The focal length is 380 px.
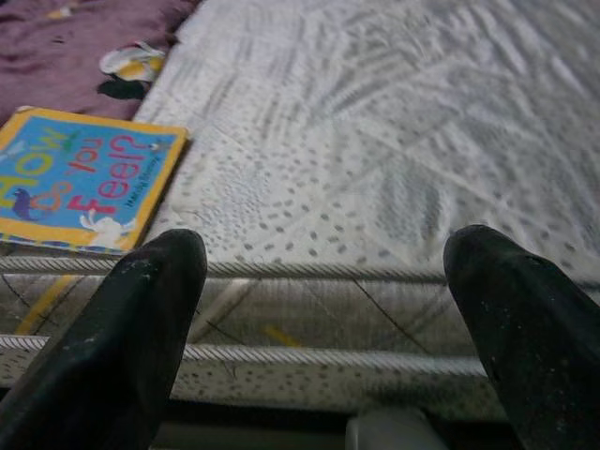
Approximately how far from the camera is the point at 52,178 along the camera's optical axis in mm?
353

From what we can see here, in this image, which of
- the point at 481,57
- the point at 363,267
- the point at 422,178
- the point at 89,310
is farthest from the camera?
the point at 481,57

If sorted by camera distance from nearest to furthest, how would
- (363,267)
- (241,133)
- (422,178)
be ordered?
(363,267) < (422,178) < (241,133)

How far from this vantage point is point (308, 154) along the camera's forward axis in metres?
0.376

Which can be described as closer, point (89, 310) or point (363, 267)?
point (89, 310)

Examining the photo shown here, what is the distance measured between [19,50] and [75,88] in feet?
0.593

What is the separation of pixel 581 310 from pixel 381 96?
414 millimetres

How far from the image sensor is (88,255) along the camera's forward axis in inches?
12.06

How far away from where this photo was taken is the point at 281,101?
1.480ft

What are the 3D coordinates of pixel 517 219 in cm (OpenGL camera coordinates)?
(16.7, 0.6, -29.6)

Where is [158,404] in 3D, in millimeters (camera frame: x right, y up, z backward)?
(-28, -34, -73)

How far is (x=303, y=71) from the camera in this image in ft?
1.635

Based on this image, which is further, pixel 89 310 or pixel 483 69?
pixel 483 69

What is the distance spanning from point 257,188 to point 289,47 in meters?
0.309

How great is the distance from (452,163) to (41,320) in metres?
0.377

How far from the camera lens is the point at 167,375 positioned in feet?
0.252

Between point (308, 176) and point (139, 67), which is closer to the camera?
point (308, 176)

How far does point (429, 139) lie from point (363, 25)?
0.308 metres

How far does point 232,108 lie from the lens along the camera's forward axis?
45.3 cm

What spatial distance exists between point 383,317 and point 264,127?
247mm

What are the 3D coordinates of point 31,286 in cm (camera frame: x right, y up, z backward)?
(-21.8, -4.8, -30.6)

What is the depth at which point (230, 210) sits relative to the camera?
0.334m

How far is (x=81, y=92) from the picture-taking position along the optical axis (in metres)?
0.469
